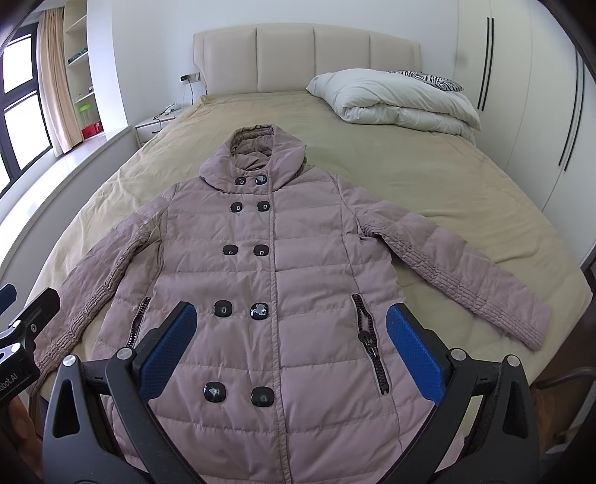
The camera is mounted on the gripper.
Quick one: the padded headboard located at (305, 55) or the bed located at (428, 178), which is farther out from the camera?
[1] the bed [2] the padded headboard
2
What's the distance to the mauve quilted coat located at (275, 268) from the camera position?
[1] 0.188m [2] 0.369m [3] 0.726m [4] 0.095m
2
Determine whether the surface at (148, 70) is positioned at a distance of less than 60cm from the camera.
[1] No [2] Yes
1
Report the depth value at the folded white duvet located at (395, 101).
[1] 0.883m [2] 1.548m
1
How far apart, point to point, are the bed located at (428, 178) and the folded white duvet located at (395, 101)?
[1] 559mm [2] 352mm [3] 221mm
1
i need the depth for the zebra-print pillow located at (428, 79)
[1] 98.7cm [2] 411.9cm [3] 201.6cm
1
